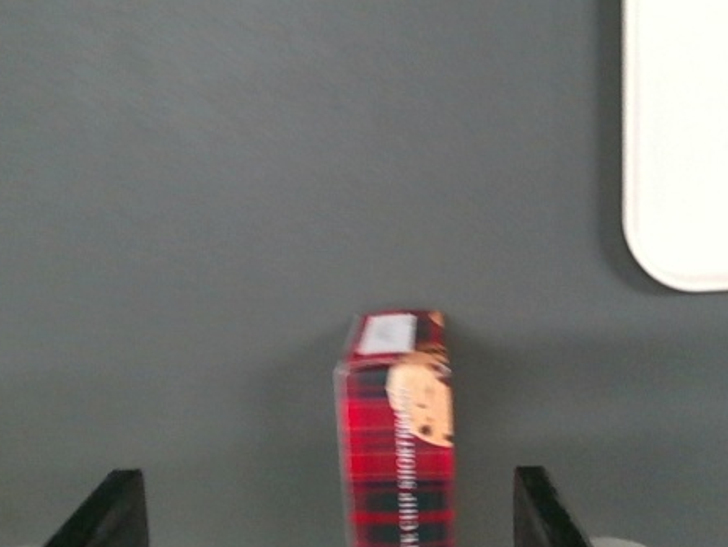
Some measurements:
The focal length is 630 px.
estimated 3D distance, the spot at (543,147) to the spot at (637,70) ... 2.1 inches
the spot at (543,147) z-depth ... 12.0 inches
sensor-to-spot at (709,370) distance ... 12.7 inches
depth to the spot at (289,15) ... 11.7 inches
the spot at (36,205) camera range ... 12.5 inches
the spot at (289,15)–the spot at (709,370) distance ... 10.9 inches
